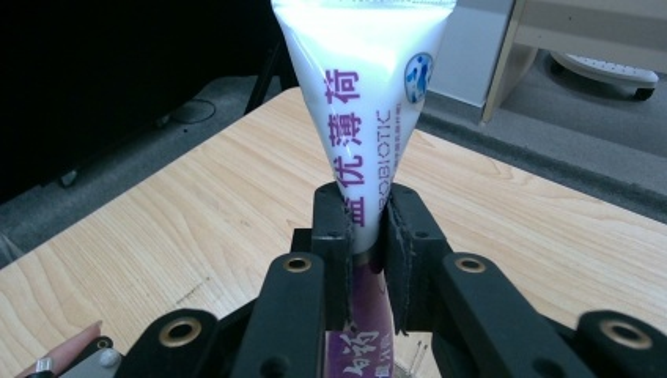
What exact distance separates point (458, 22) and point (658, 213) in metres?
0.855

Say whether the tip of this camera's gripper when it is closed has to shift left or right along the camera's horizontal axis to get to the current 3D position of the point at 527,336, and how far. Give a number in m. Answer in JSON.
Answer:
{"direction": "right", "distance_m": 0.021}

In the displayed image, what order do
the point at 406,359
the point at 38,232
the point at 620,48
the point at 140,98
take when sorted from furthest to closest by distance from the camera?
the point at 140,98, the point at 38,232, the point at 620,48, the point at 406,359

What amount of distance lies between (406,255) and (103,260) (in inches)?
11.85

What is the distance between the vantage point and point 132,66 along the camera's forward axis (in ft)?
4.092

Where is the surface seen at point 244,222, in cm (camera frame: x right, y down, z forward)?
(-7.9, 3.1, 30.7)

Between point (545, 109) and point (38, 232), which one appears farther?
point (545, 109)

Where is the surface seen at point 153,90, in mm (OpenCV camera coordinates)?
(-717, -392, 1358)

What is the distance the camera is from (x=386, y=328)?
10.3cm

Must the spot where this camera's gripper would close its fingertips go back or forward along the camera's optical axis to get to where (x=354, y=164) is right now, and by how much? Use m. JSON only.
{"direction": "back", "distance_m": 0.029}

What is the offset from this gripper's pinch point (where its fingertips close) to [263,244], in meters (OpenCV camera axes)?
(-0.068, 0.041, 0.177)

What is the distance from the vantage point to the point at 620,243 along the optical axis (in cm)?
27.0

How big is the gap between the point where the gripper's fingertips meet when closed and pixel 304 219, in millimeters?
198

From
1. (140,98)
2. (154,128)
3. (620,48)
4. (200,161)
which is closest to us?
(200,161)

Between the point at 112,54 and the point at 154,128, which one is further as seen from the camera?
the point at 154,128

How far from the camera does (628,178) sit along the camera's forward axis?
109.9 centimetres

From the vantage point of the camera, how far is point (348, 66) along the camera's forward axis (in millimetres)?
73

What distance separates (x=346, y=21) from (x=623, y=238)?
1.038 feet

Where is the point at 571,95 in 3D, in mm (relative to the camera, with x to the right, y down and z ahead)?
(1013, -396, 1438)

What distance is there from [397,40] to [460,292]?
0.169 ft

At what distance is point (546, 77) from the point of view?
1548mm

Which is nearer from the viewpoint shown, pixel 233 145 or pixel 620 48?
pixel 233 145

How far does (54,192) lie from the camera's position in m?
1.279

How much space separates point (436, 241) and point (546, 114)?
1561 millimetres

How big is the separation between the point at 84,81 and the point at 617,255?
144.5 cm

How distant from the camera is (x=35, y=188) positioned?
51.09 inches

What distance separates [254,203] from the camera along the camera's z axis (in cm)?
32.3
